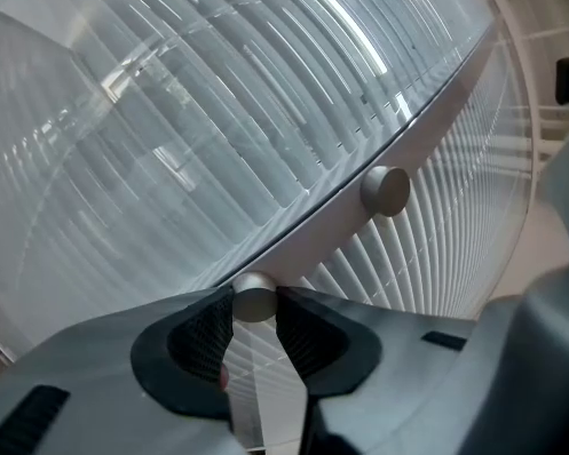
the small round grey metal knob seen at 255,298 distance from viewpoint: 10 centimetres
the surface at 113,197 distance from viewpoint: 9 centimetres
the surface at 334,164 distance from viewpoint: 14 centimetres
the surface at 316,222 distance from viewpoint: 11 centimetres
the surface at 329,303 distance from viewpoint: 8 centimetres
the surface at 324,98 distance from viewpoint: 12 centimetres
